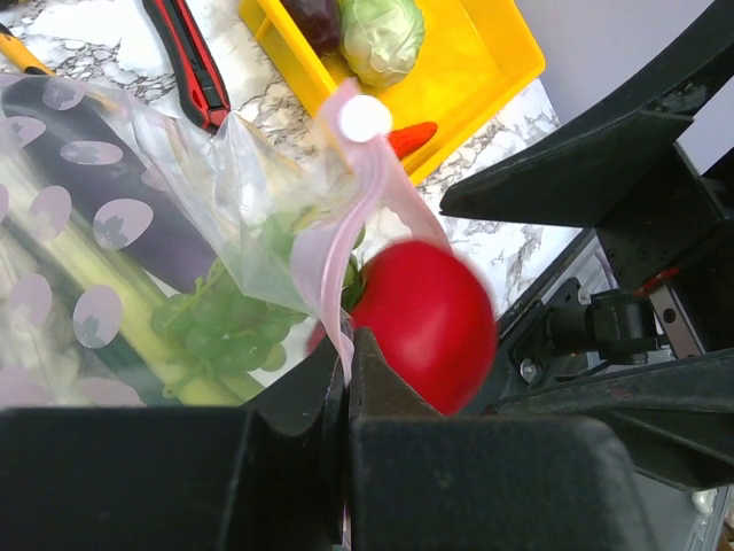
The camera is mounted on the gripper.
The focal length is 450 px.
what is distance of point column 587, row 144 to the camera
Measure in cm. Just the number.
16.5

What is the distance between the camera and point column 638, row 211 (cm)? Just the number.
18.5

Is point column 22, row 163 less than 10 centimetres from the camera?
no

How far off is point column 672, row 274 from whoever took this picture (cm)? Just the number.
17.6

Which of these two is further from the camera: point column 341, row 125, point column 1, row 206?
point column 1, row 206

Checking: how far is point column 649, row 126 from my camera right now (cm)? Just the number.
16.0

